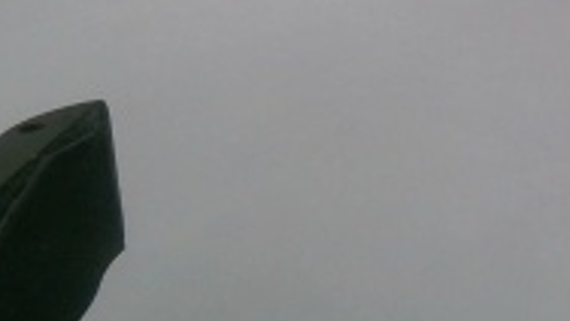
Along the camera's viewing axis, pixel (10,31) is 33.8 cm out.
From where the picture was taken, pixel (137,274) is about 22.0 cm away.
Pixel (147,171) has a depth from the camera of 25.6 cm.
The depth of pixel (56,201) is 7.8 cm.
Pixel (280,4) appears at a camera distance of 35.4 cm.
The camera is separated from pixel (119,16) by 34.6 cm.
